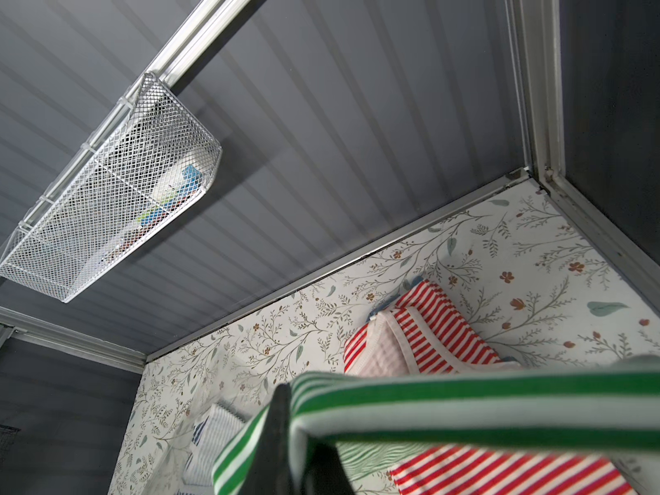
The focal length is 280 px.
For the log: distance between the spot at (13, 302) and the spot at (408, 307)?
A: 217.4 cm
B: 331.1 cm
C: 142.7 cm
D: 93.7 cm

D

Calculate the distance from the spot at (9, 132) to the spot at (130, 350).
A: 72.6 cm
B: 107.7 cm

A

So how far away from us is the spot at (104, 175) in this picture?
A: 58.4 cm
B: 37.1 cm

B

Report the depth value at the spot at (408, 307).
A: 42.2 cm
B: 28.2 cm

A

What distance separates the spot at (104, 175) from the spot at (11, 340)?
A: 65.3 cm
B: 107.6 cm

A

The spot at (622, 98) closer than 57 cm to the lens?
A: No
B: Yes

B

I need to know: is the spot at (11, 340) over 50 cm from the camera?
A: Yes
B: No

A

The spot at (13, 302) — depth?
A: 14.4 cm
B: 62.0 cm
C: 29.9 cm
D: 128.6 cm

B

